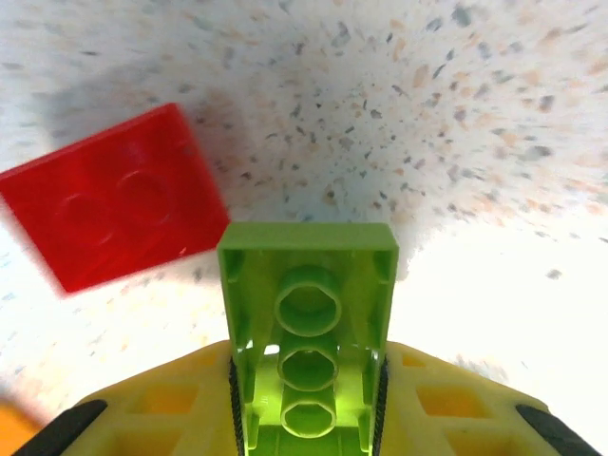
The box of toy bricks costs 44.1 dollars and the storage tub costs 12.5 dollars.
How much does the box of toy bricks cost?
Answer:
The box of toy bricks costs 44.1 dollars.
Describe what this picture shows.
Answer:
A gripper with yellow fingers holds a green toy brick over a pale speckled surface, with a red brick lying nearby and something orange in the bottom left corner.
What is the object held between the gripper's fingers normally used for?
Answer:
It is a toy brick, used for snapping together with other bricks to build things.
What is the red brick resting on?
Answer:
The red brick is resting on a pale speckled surface.
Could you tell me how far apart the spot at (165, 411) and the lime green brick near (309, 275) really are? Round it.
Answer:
My estimate is 0.04 m.
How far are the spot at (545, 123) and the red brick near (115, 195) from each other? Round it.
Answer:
Somewhere around 0.10 m.
